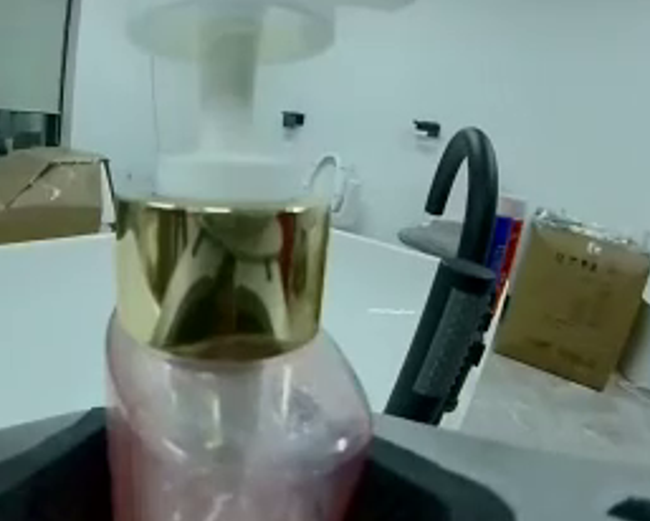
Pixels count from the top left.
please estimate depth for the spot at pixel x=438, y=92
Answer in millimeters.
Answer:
2792 millimeters
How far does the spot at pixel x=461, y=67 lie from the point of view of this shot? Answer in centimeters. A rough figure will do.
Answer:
268 centimeters
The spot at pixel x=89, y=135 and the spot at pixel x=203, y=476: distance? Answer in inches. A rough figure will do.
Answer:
136 inches
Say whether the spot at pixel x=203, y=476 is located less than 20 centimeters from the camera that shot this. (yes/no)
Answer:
yes
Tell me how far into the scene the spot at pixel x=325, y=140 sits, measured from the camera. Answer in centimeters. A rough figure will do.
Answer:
327 centimeters
